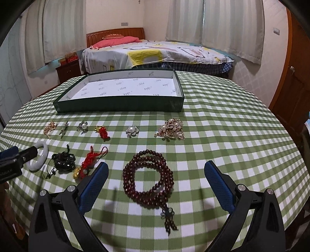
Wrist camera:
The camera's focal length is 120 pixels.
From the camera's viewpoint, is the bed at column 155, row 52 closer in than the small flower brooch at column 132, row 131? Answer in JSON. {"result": false}
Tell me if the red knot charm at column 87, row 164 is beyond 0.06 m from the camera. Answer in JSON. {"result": true}
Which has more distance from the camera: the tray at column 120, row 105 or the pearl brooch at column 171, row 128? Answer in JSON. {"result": "tray"}
